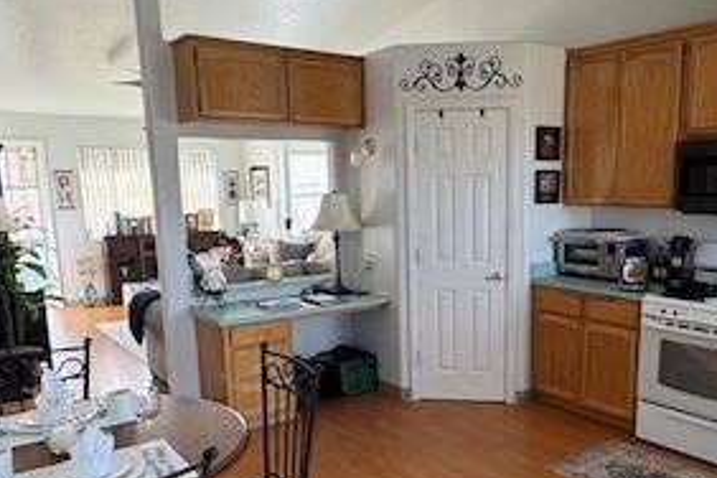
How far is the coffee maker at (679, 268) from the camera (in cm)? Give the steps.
Edge pixels: (680, 234), (679, 294)
Real span ≈ 38.4 cm
Span in pixels = √((680 − 679)² + (294 − 234)²) = 60 px
Focal length ≈ 660 px
Depth = focal length × real span ÷ span in pixels = 660 × 38.4 ÷ 60 = 422.4 cm
